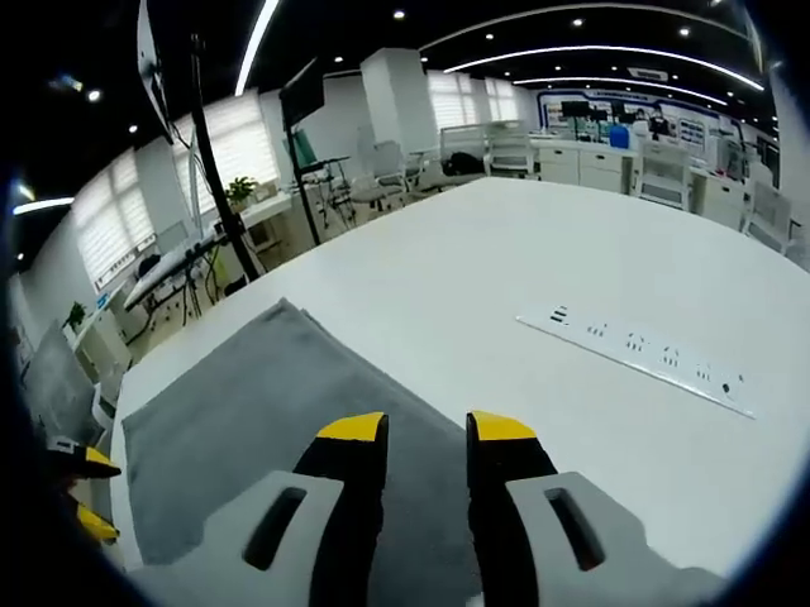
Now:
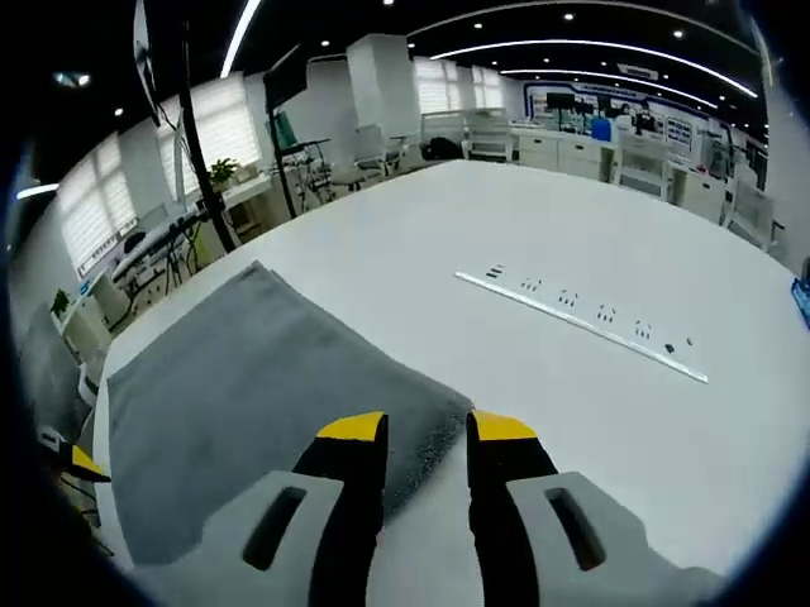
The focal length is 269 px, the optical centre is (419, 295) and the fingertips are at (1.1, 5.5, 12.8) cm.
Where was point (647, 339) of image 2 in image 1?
[703, 379]
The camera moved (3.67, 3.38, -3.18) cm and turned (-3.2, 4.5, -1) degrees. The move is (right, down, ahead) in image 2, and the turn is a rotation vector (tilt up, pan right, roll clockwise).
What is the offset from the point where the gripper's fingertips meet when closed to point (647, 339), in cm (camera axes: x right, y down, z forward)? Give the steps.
Same point in image 1: (703, 379)
Lens distortion: too large to triangulate
Depth by eye ≈ 17.6 cm
Right of the camera ≈ 20.8 cm
Down from the camera ≈ 4.1 cm
From the fingertips = (right, down, depth) - fingertips = (20.8, 4.1, 17.6) - (1.1, 5.5, 12.8) = (19.7, -1.4, 4.8) cm
Is that point where the fingertips would close? no
